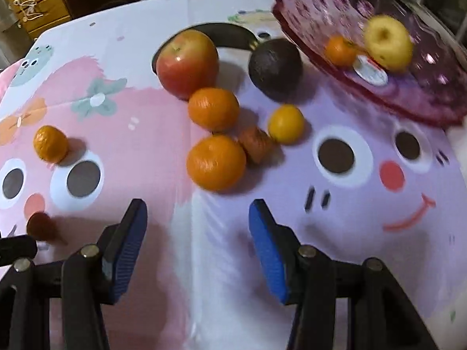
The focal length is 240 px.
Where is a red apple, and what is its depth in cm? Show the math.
Position in the image: (187, 66)
Endpoints: (158, 78), (216, 49)
Span in pixels = √((216 - 158)² + (78 - 49)²) = 65 px
Actual span ≈ 6.2 cm
Depth = focal length × actual span / span in pixels = 240 × 6.2 / 65 = 22.9 cm
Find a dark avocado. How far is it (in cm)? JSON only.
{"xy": [274, 69], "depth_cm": 20.3}
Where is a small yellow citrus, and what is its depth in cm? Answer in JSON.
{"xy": [285, 127], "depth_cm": 19.5}
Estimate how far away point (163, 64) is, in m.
0.22
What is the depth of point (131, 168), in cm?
21.9
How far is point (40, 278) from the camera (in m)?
0.06
